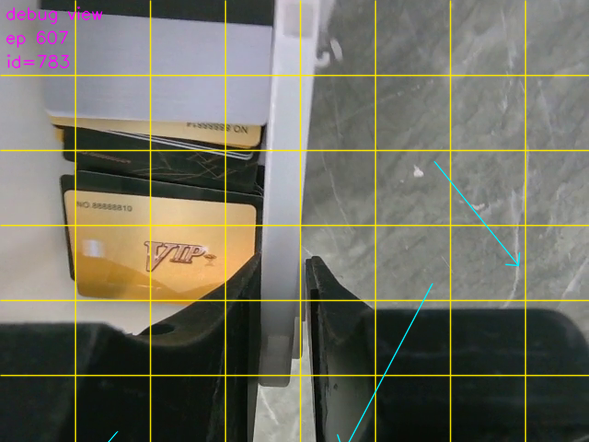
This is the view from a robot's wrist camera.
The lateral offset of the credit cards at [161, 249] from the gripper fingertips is 0.060 m to the left.
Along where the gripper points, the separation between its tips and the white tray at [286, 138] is 0.009 m.
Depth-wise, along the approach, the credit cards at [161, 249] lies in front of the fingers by 0.011 m.
